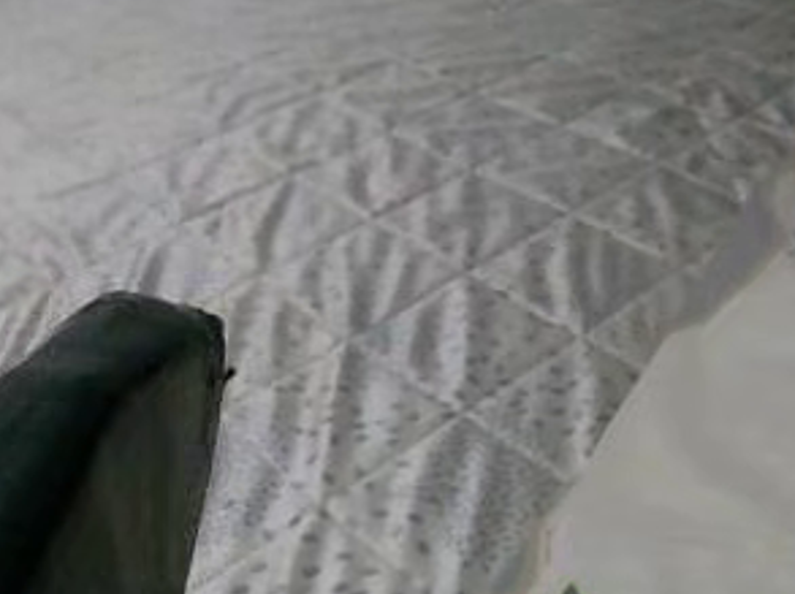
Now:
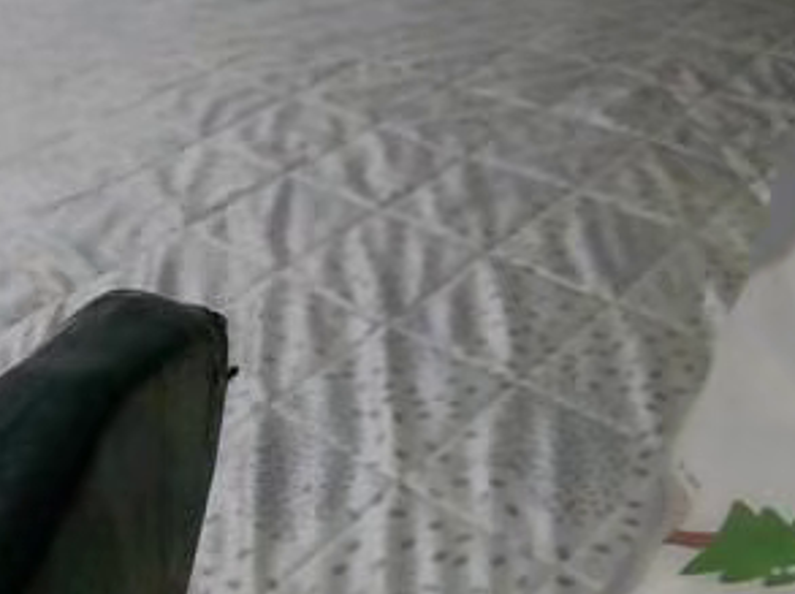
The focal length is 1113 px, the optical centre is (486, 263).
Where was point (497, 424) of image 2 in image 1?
[431, 455]
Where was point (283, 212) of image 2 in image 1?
[277, 215]
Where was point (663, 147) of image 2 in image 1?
[672, 174]
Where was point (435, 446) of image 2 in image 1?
[364, 472]
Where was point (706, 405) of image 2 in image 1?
[588, 471]
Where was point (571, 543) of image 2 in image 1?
[472, 590]
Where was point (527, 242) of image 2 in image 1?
[508, 265]
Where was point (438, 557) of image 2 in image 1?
[338, 589]
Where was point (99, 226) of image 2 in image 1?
[100, 216]
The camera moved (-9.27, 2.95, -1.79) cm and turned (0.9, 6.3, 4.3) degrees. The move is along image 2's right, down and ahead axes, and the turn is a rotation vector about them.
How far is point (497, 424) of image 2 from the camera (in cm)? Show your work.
Same point in image 1: (431, 455)
Lens distortion: small
With the camera's turn undone = (431, 455) rotated by (-0.9, -6.3, -4.3) degrees = (322, 484)
Shift in x = 322 - 497 = -175 px
Pixels from centre = 322 - 486 = -164 px
Depth = (focal length × move right - pixels from centre × move ahead) / shift = (1113 × (-9.27) - (-164) × (-1.79)) / (-175) = (-10317.51 - 293.56) / (-175) = -10611.07 / (-175) = 60.6 cm
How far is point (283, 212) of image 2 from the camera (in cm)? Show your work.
Same point in image 1: (277, 215)
Lens distortion: small
With the camera's turn undone = (277, 215) rotated by (-0.9, -6.3, -4.3) degrees = (145, 252)
Shift in x = 145 - 283 = -138 px
Pixels from centre = 145 - 486 = -341 px
Depth = (focal length × move right - pixels from centre × move ahead) / shift = (1113 × (-9.27) - (-341) × (-1.79)) / (-138) = (-10317.51 - 610.39) / (-138) = -10927.9 / (-138) = 79.2 cm
